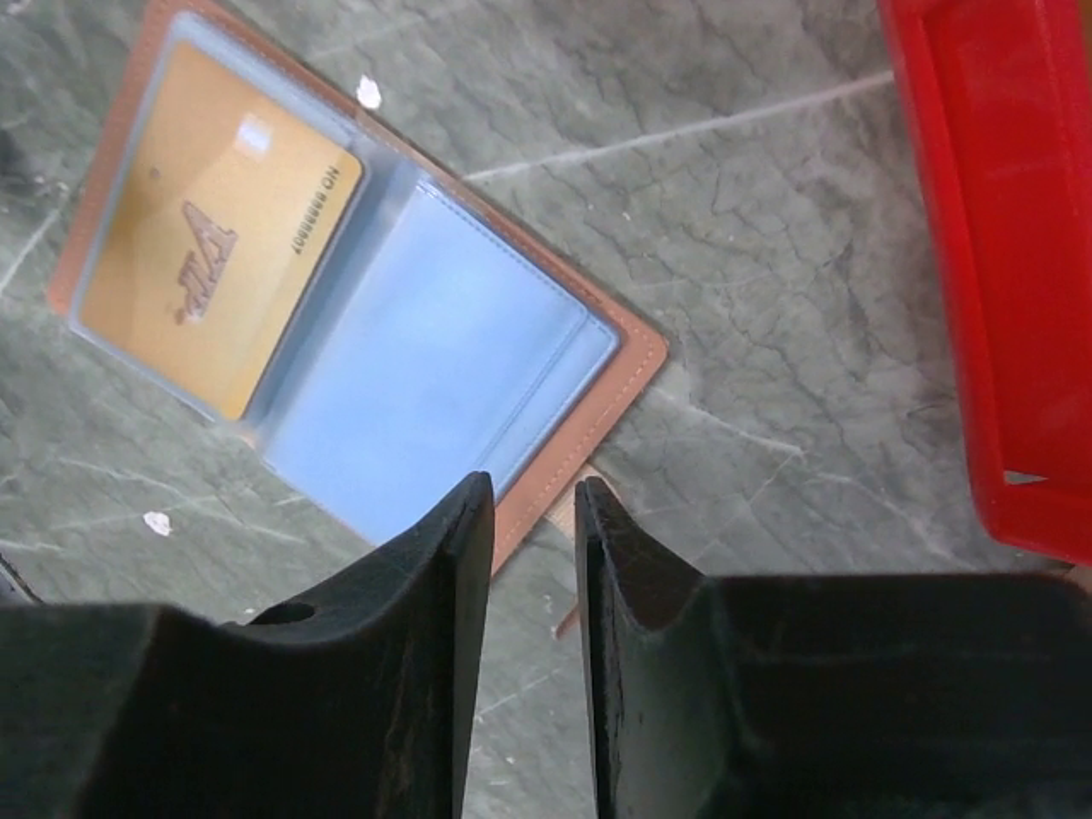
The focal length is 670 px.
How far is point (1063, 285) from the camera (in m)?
0.112
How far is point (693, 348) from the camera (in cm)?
17.2
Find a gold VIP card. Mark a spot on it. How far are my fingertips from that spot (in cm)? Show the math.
Where the fingertips would meet: at (544, 480), depth ~ 14.9 cm
Gold VIP card: at (236, 191), depth ~ 17.1 cm
Ahead = object depth - fingertip depth = 17.1 - 14.9 = 2.2 cm
Right of the fingertips ~ -8.0 cm
Down from the fingertips ~ -7.2 cm
Distance = sqrt(ahead**2 + right**2 + down**2) = sqrt(2.2**2 + (-8.0)**2 + (-7.2)**2) = 11.0 cm
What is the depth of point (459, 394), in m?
0.178
